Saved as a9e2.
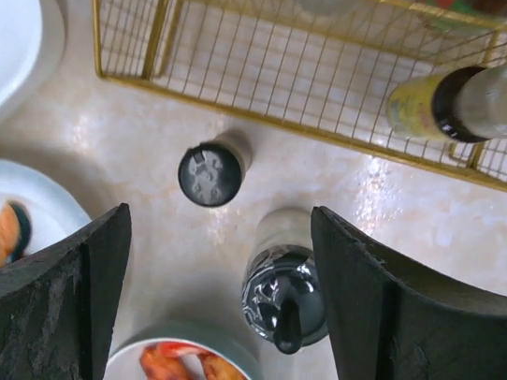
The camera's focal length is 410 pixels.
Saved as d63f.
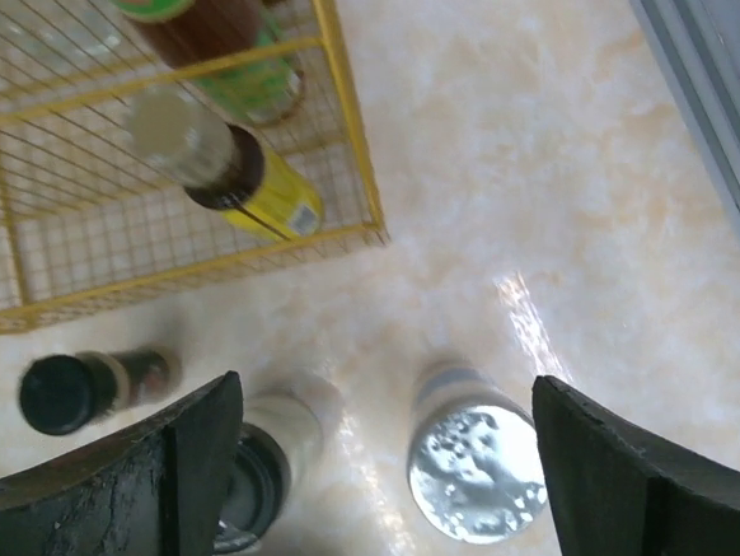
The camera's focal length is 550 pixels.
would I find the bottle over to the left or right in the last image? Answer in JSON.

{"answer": "left"}

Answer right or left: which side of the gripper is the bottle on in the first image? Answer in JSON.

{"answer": "right"}

